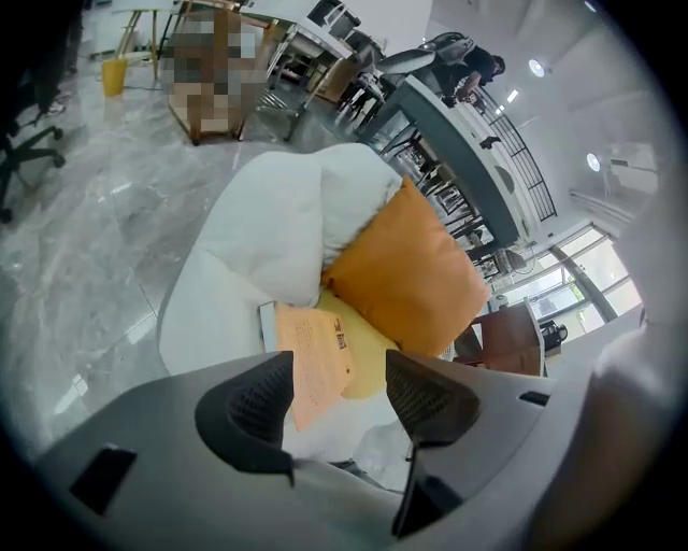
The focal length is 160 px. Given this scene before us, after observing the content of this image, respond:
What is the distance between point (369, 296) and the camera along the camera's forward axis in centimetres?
41.5

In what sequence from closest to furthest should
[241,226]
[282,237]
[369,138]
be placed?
[241,226] → [282,237] → [369,138]

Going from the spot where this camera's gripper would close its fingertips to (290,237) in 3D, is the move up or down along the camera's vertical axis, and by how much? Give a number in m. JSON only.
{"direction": "up", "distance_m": 0.108}

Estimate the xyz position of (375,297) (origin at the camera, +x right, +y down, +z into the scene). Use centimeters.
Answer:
(8.6, 7.0, 41.3)

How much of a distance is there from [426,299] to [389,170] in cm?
36.6

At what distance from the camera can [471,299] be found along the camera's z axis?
0.43 m

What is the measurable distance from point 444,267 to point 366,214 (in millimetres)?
250

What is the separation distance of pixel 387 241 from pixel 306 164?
24.7 centimetres

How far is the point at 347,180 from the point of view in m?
0.34

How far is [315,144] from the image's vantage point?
0.99 m

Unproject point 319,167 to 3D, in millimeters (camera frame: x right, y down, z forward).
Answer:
(-45, -203, 287)

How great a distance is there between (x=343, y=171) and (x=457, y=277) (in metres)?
0.41

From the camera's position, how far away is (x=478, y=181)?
424 mm

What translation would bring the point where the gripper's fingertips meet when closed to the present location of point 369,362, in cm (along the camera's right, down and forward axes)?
(6.6, 20.3, 30.8)

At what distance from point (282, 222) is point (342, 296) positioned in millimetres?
263

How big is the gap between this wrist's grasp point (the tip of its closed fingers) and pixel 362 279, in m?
0.30

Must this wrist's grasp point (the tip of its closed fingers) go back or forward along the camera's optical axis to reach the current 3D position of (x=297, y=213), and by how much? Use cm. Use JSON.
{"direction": "forward", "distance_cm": 14.9}

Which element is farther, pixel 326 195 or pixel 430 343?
pixel 430 343

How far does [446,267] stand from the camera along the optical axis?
392 millimetres

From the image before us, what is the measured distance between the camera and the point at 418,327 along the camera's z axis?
1.415 ft

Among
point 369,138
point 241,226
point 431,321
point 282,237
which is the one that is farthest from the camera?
point 369,138

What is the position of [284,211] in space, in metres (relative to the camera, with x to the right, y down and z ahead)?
(-0.091, -0.093, 0.238)

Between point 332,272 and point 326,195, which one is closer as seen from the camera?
point 326,195

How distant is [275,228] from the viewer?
231mm

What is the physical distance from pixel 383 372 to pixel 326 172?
546 mm

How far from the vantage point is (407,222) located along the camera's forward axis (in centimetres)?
39.0

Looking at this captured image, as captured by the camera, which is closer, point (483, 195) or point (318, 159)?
point (318, 159)
